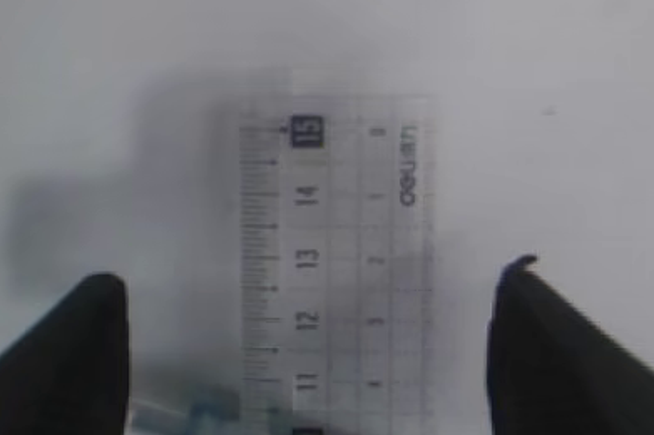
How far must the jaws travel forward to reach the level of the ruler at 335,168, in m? 0.021
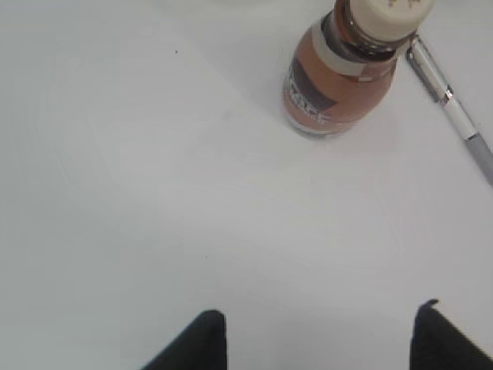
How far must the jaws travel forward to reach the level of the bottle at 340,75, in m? 0.151
